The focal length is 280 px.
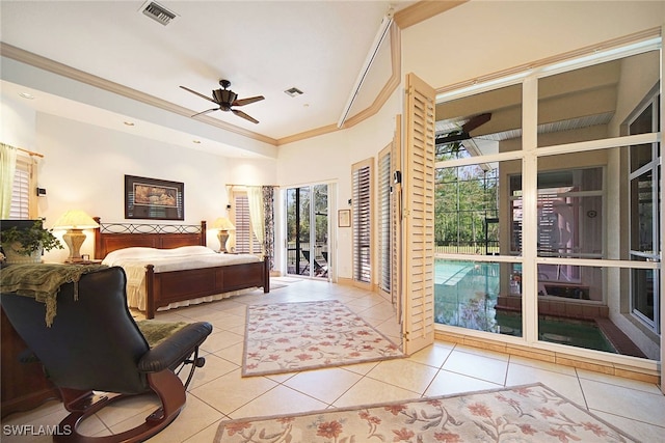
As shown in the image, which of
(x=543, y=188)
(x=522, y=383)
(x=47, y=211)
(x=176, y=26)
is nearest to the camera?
(x=522, y=383)

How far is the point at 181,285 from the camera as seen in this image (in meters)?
4.10

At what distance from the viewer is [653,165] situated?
220cm

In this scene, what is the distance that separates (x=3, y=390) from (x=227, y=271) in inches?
120

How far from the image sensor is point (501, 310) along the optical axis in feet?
9.43

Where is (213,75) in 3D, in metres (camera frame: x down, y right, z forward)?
(-2.14, -1.74, 4.12)

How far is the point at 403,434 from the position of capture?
1582 millimetres

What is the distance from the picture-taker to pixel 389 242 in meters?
4.62

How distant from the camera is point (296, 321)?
362 cm

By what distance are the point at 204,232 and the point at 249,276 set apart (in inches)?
81.5

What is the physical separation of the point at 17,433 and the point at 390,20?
424 cm

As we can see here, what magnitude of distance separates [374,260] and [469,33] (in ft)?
12.1

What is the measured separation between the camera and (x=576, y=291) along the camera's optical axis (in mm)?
2613

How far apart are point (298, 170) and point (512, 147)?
192 inches

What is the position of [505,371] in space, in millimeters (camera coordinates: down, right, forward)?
(1210, 1390, 2270)

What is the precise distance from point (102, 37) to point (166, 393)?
13.1 feet

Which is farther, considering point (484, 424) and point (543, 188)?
point (543, 188)

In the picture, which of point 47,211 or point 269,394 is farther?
point 47,211

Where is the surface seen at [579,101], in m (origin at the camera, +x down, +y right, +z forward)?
(-1.07, 2.19, 2.51)

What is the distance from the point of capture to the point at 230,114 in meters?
5.63

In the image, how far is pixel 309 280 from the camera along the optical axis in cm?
653

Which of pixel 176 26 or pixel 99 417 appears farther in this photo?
pixel 176 26

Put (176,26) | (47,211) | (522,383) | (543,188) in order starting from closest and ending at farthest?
(522,383), (543,188), (176,26), (47,211)
